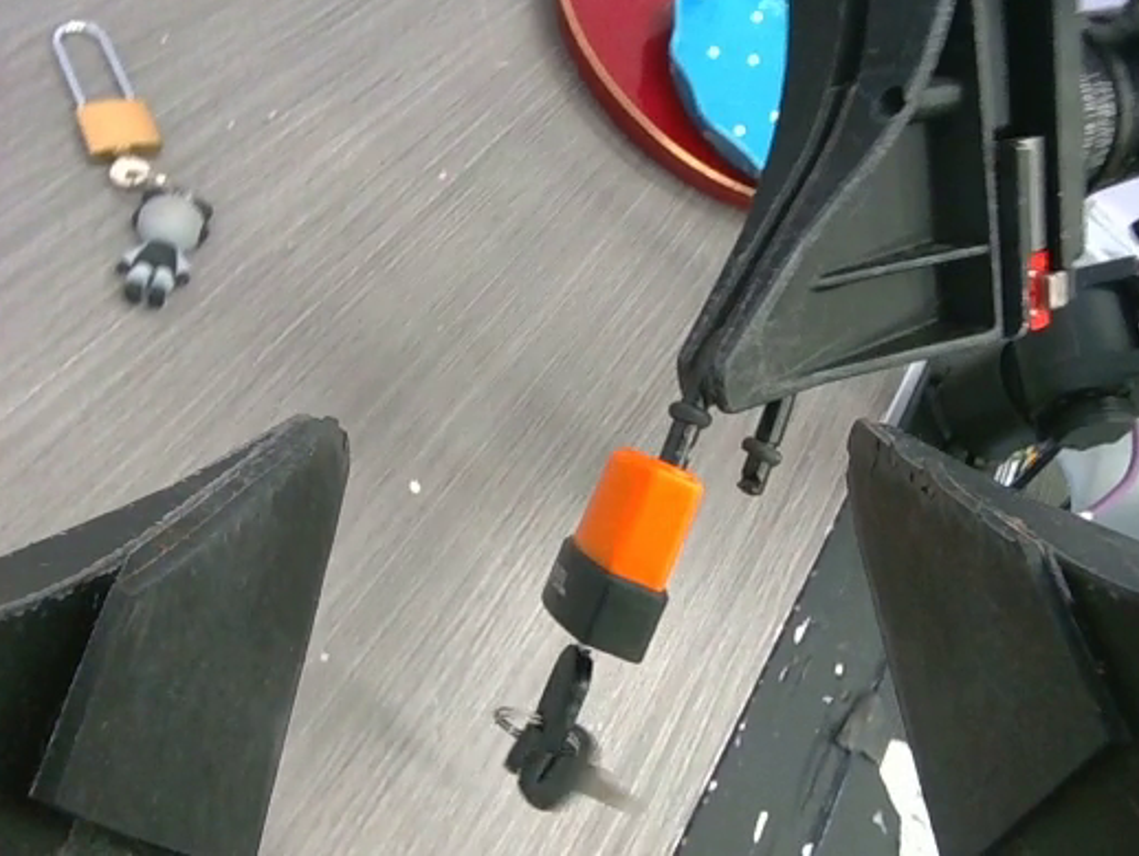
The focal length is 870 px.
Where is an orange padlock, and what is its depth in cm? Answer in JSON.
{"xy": [117, 124], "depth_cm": 39.2}
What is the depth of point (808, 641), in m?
0.44
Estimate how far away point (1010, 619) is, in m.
0.09
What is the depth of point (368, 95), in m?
0.47
